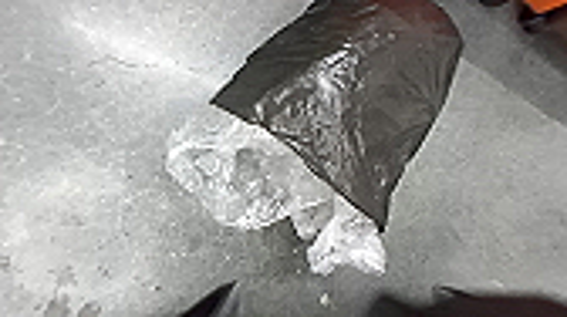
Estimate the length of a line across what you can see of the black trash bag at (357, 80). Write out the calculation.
Actual size: about 23.2 cm
Opposite edges: (289, 28), (426, 132)
Apparent size = sqrt((426 - 289)^2 + (132 - 28)^2) = 172 px
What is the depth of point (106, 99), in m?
0.440
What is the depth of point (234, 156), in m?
0.366
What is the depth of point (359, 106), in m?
0.350
